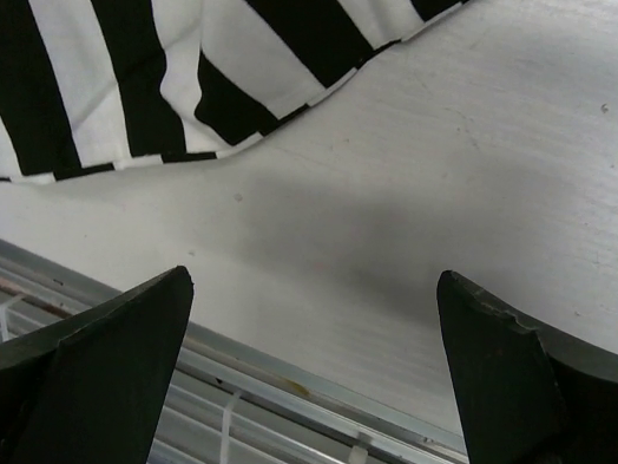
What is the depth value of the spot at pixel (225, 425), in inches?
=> 9.5 inches.
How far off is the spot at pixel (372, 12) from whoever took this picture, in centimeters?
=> 13.1 centimeters.
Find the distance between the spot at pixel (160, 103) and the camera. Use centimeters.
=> 16.3 centimeters.
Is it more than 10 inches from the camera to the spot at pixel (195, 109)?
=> No.
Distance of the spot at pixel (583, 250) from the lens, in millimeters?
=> 140 millimeters.
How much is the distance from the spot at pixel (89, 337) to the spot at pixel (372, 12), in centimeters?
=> 11.0 centimeters.
